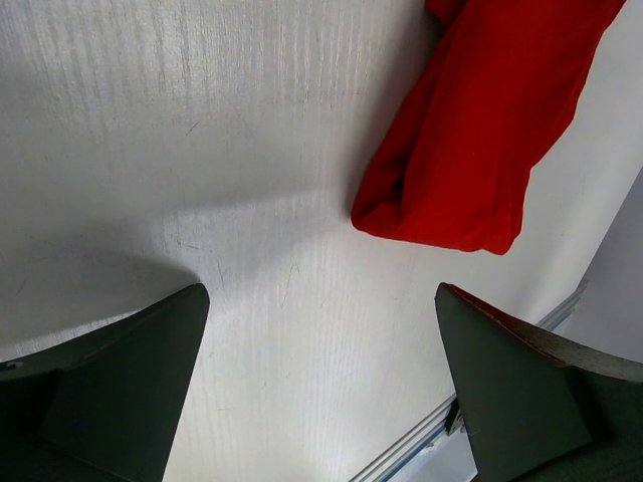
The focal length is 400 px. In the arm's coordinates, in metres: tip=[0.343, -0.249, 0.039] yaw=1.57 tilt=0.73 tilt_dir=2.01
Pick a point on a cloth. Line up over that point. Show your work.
Cloth: pixel (492, 100)
Going straight down, the gripper lands at: (264, 256)
Gap right in the picture ≈ 0.085 m
Gap up in the picture ≈ 0.056 m
Picture right, in the arm's axes = (cos(yaw), sin(yaw)) = (cos(1.57), sin(1.57)) = (0.001, 1.000)
Picture up, in the arm's axes = (-sin(yaw), cos(yaw)) = (-1.000, 0.001)
Move = gap right × picture right + gap up × picture up = 0.085 × (0.001, 1.000) + 0.056 × (-1.000, 0.001) = (-0.056, 0.085) m
New position = tip + move = (0.343, -0.249) + (-0.056, 0.085) = (0.287, -0.164) m
Distance to move = √((-0.056)² + 0.085²) = 0.102 m
Lined up before the move (within 0.02 m)? 0.102 ≥ 0.02, so no
